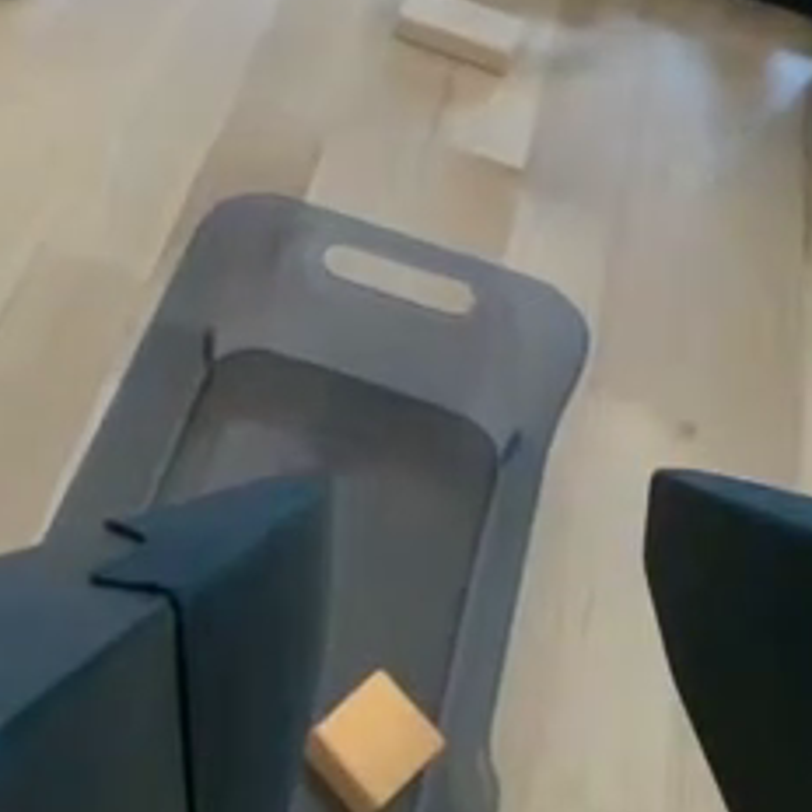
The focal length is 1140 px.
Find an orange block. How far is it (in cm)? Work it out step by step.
Location: (376, 747)
Endpoints: (322, 791), (418, 705)
Size in pixels = √((418 - 322)² + (791 - 705)²) = 129 px
Real size ≈ 4.1 cm
Distance = focal length × real size / size in pixels = 1140 × 4.1 / 129 = 36.2 cm
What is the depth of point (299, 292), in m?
0.45
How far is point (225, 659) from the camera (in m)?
0.07
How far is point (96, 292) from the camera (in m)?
0.46
